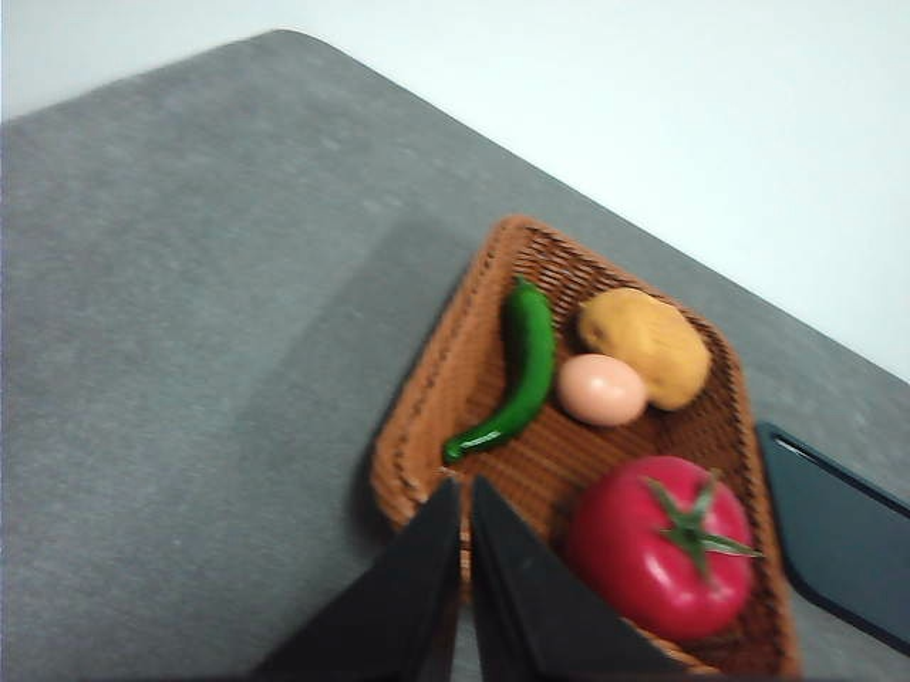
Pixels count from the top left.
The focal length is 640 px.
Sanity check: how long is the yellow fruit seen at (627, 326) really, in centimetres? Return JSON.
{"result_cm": 9}
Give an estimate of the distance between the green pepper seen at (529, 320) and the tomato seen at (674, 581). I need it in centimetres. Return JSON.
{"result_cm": 18}
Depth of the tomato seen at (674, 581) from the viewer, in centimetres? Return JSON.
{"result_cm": 26}
